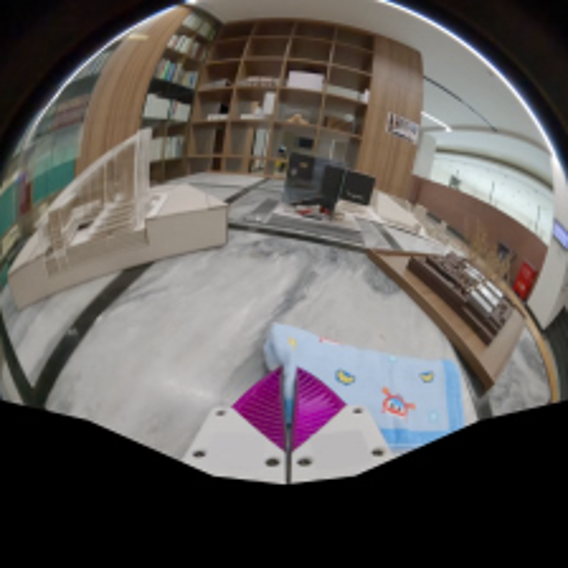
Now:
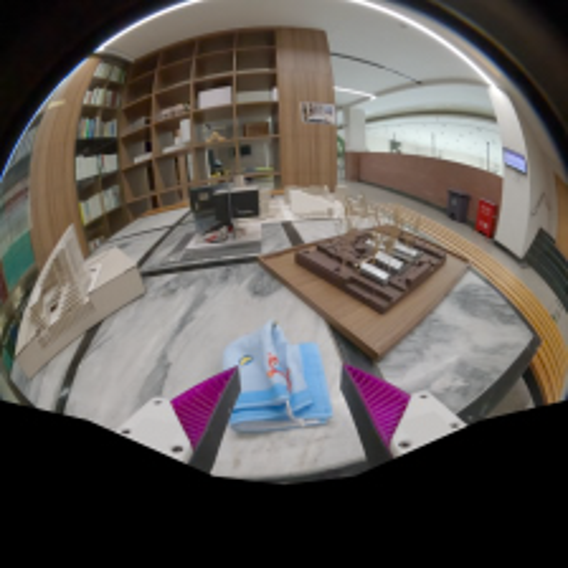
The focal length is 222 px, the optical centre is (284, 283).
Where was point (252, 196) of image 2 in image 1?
[367, 182]
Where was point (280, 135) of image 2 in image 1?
[362, 137]
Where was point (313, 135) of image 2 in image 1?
[393, 148]
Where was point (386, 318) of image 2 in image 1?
[489, 350]
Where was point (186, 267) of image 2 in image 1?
[279, 232]
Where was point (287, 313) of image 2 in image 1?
[415, 321]
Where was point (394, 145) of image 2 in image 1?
[454, 181]
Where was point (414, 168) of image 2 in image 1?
[472, 211]
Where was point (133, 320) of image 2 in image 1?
[206, 275]
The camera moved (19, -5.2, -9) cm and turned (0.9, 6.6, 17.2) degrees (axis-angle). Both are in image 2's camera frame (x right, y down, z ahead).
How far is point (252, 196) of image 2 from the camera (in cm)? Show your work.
In image 1: (367, 182)
Lens distortion: too large to triangulate
Estimated depth ≈ 69.6 cm
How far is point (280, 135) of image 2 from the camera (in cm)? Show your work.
In image 1: (362, 137)
Lens distortion: too large to triangulate
Estimated depth ≈ 228.5 cm
